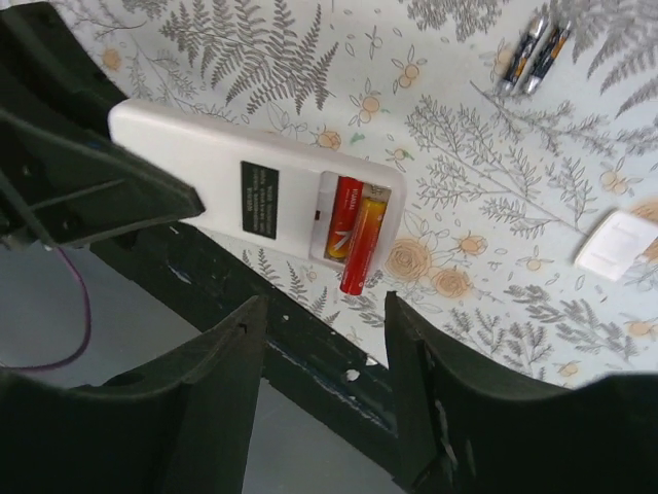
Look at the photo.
What's the camera's distance to the red-orange battery at pixel x=371, y=215? Tell me briefly.
=> Maybe 16.4 cm.
How wide does the red-orange battery at pixel x=371, y=215 measure? Tell me briefly.
=> 1.1 cm or so.
